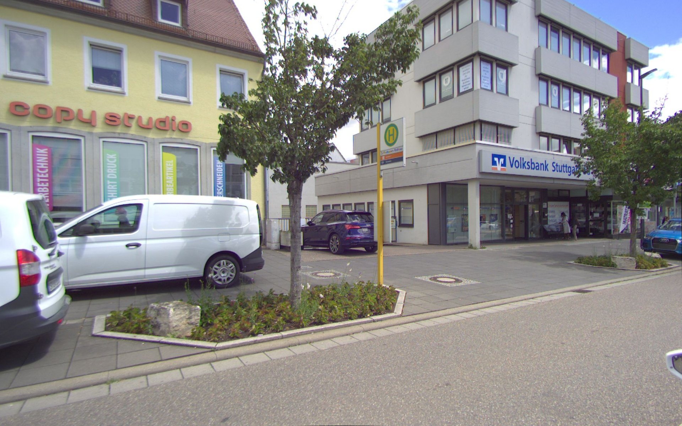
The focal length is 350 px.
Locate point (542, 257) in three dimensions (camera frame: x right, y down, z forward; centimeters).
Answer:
(701, 143, 1233)

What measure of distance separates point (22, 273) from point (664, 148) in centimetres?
1535

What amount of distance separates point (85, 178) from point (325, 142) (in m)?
10.2

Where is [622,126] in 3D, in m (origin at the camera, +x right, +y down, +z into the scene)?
(10.12, -3.09, 12.69)

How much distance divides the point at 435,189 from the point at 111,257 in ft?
45.9

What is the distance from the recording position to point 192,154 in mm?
13488

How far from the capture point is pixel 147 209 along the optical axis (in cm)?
637

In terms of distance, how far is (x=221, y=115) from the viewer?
493cm

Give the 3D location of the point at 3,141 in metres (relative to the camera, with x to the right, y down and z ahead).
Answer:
(-10.14, -2.13, 10.42)

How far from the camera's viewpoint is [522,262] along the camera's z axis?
11358 mm

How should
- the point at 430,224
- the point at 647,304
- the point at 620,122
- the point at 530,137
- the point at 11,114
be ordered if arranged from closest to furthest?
the point at 647,304 → the point at 11,114 → the point at 620,122 → the point at 430,224 → the point at 530,137

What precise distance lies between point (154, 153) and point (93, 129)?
6.19ft

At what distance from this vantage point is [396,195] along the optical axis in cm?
1947

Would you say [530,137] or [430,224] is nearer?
[430,224]

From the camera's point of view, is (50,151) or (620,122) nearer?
(50,151)

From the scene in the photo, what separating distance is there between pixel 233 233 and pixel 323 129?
301cm

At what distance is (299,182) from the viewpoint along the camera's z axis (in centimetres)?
557

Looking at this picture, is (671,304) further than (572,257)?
No

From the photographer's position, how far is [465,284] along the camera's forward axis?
26.3 feet

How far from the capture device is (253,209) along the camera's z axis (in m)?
7.49

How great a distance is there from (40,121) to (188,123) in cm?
427

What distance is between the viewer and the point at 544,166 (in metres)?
17.4

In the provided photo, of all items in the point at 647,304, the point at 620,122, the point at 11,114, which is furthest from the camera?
the point at 620,122
